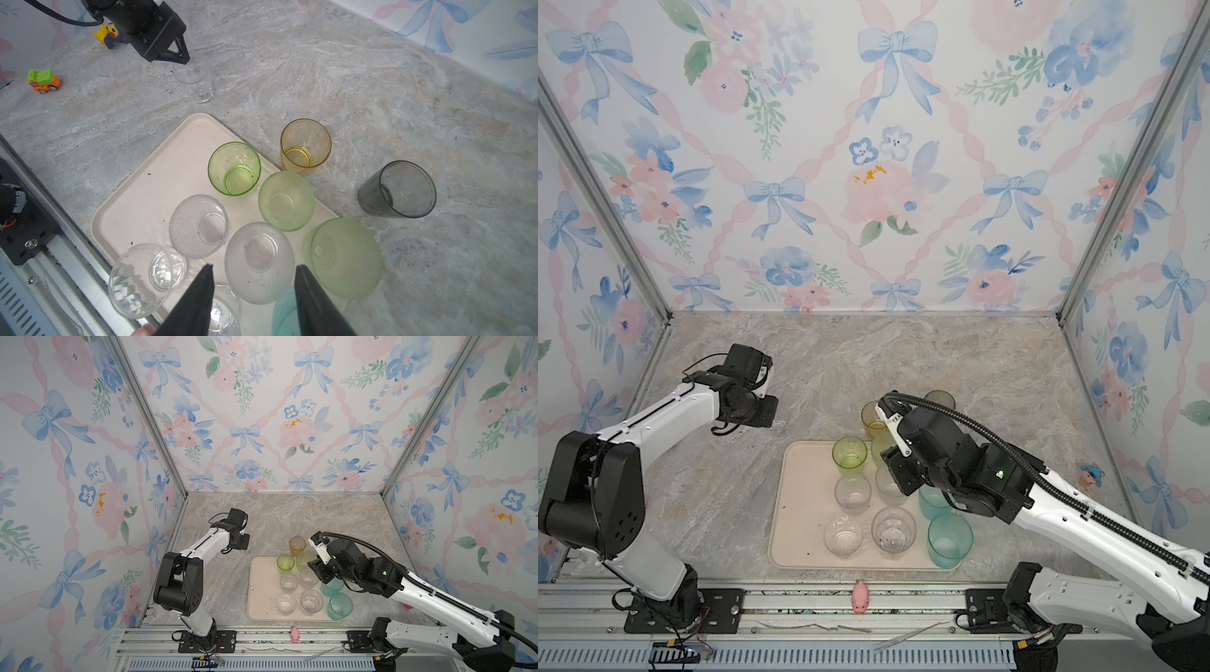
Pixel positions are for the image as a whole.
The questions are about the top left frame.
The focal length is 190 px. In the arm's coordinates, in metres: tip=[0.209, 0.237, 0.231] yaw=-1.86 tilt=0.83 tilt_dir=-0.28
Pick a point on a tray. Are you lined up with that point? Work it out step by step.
Tray: at (151, 186)
Spot straight below the gripper: (254, 258)
Gap right in the image ≈ -0.180 m
Gap up in the image ≈ 0.103 m
Image right, in the arm's axes = (cos(yaw), sin(yaw)) = (cos(-1.86), sin(-1.86)) = (-0.285, -0.958)
Image up, in the arm's axes = (-sin(yaw), cos(yaw)) = (0.958, -0.285)
Move = gap right × image right + gap up × image up = -0.180 × (-0.285, -0.958) + 0.103 × (0.958, -0.285) = (0.150, 0.143) m
Goal = tip + move = (0.209, 0.237) + (0.150, 0.143) = (0.359, 0.380) m
Length of the move = √(0.150² + 0.143²) = 0.207 m
Lined up (within 0.02 m)? 0.207 ≥ 0.02, so no
